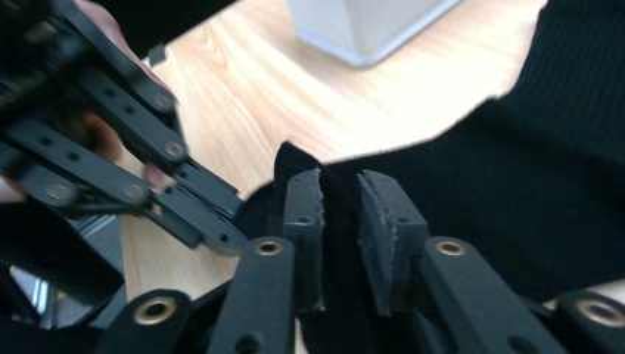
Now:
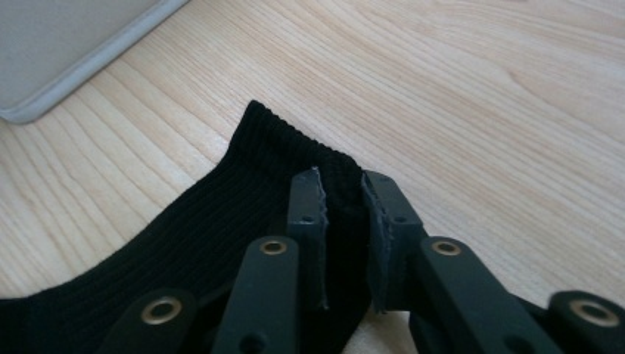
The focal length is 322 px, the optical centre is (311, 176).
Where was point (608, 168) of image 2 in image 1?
out of view
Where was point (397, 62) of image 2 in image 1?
out of view
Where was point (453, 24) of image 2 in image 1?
out of view
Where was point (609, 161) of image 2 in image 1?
out of view
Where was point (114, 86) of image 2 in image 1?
[429, 45]
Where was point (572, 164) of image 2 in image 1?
out of view
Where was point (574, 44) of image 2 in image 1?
out of view
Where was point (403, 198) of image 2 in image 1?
on the gripper
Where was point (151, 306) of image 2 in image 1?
on the gripper
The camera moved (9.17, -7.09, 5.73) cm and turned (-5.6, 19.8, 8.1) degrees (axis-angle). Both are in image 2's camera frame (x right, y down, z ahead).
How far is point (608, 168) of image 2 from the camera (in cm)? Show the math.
Same point in image 1: out of view, so can't triangulate
Estimated depth ≈ 11.1 cm
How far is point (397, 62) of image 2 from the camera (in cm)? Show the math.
Same point in image 1: out of view, so can't triangulate
Estimated depth ≈ 14.7 cm
